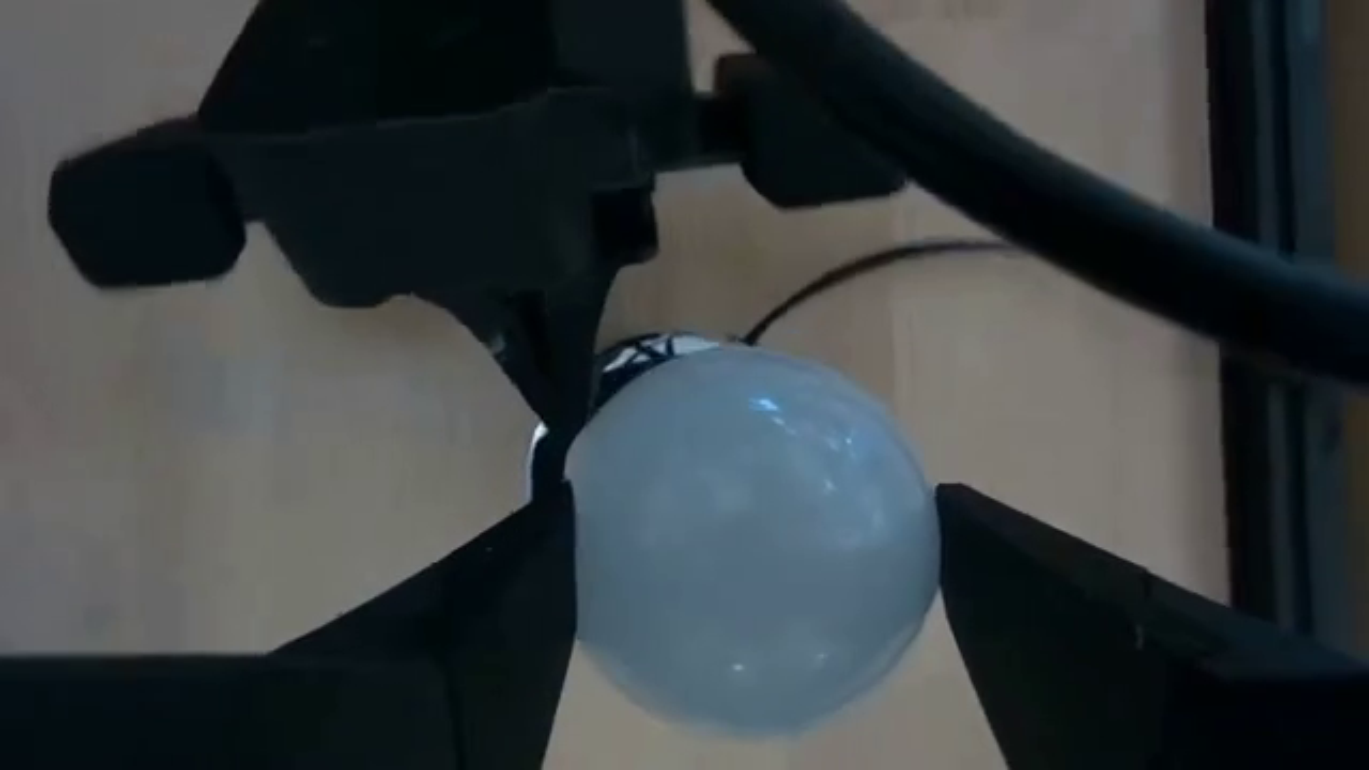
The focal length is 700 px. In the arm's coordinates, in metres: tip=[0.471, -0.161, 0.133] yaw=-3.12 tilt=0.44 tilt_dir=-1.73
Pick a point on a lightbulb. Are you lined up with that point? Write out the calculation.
Lightbulb: at (747, 533)
Spot straight below the gripper: (757, 506)
Error right in the image ≈ -0.004 m
Error up in the image ≈ -0.002 m
Image right, in the arm's axes = (cos(yaw), sin(yaw)) = (cos(-3.12), sin(-3.12)) = (-1.000, -0.022)
Image up, in the arm's axes = (-sin(yaw), cos(yaw)) = (0.022, -1.000)
Move = error right × image right + error up × image up = -0.004 × (-1.000, -0.022) + (-0.002) × (0.022, -1.000) = (0.004, 0.002) m
Target = tip + move = (0.471, -0.161) + (0.004, 0.002) = (0.475, -0.159) m
Distance to move = √(0.004² + 0.002²) = 0.004 m
Lined up (within 0.02 m)? 0.004 < 0.02, so yes
